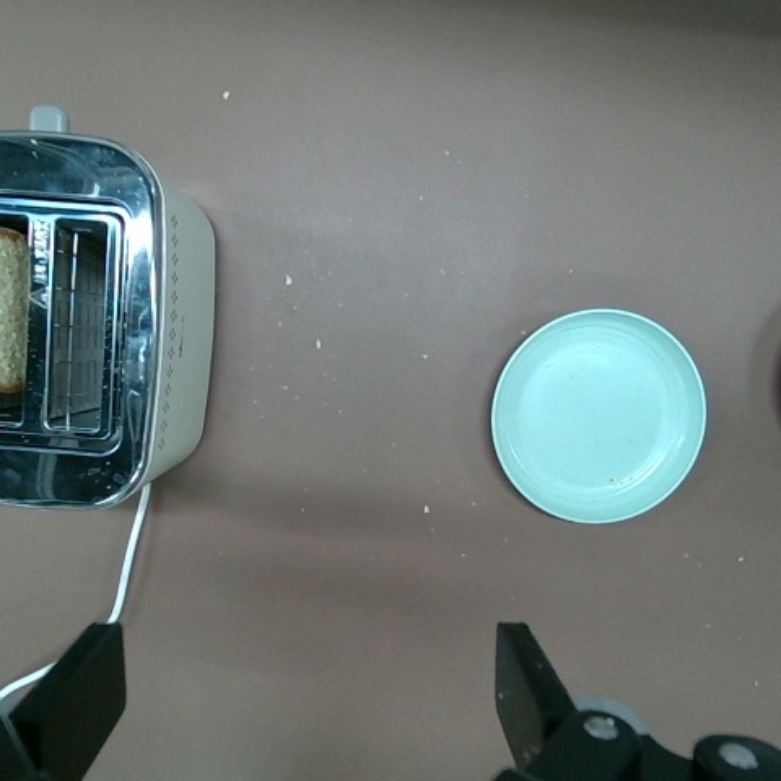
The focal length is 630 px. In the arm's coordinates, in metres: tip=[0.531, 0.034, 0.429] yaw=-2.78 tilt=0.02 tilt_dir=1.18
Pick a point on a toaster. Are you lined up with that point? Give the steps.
Toaster: at (106, 415)
Spot straight below the gripper: (349, 414)
Error right in the picture: about -0.157 m
Error up in the picture: about 0.026 m
Picture right, in the arm's axes = (cos(yaw), sin(yaw)) = (cos(-2.78), sin(-2.78)) = (-0.935, -0.354)
Picture up, in the arm's axes = (-sin(yaw), cos(yaw)) = (0.354, -0.935)
Move = error right * picture right + error up * picture up = -0.157 * (-0.935, -0.354) + 0.026 * (0.354, -0.935) = (0.156, 0.031) m
Goal = tip + move = (0.531, 0.034) + (0.156, 0.031) = (0.687, 0.065) m
Length of the move = sqrt(0.156^2 + 0.031^2) = 0.159 m
Lined up (within 0.02 m)? 0.159 >= 0.02, so no
